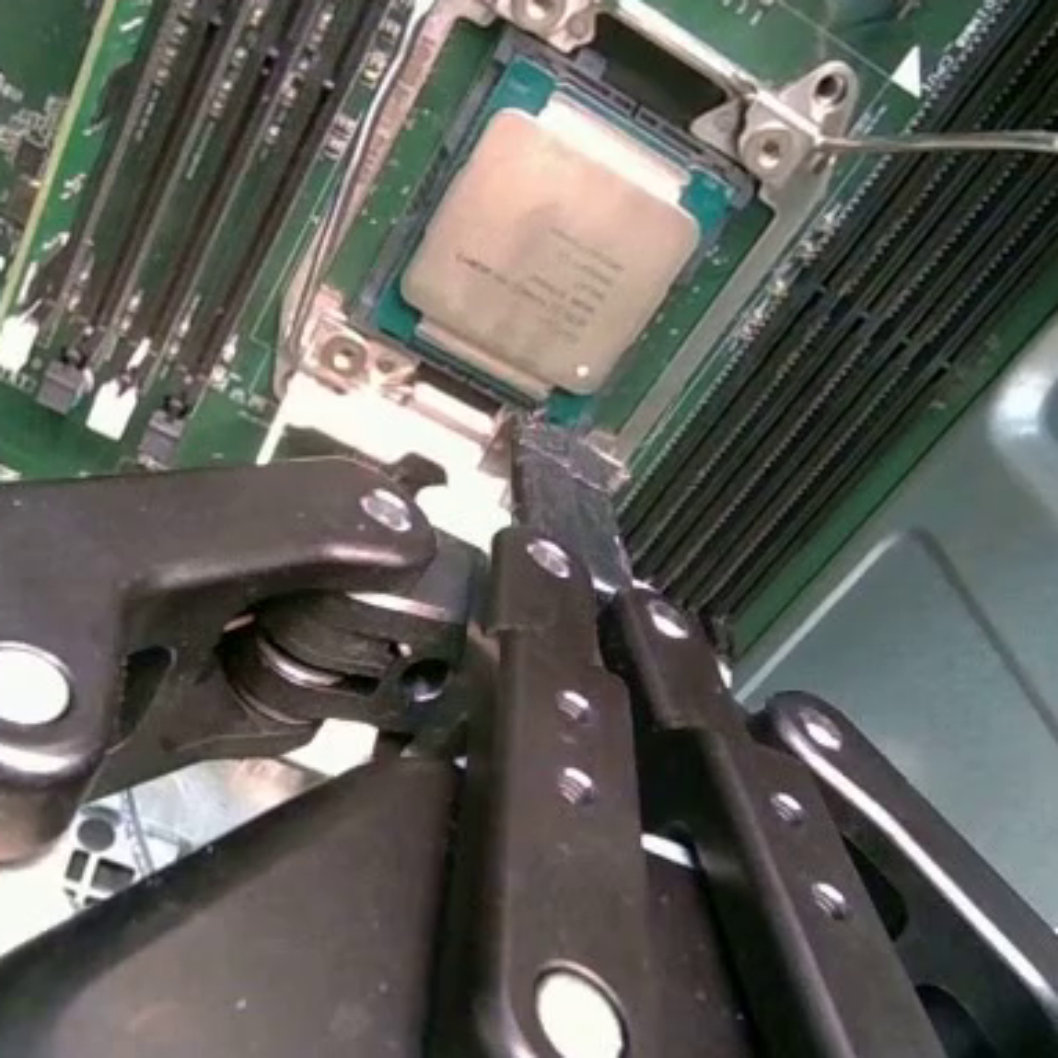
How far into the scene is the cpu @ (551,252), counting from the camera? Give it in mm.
The camera is 192 millimetres from the cpu @ (551,252).

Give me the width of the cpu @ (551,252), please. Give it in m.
0.043 metres wide.

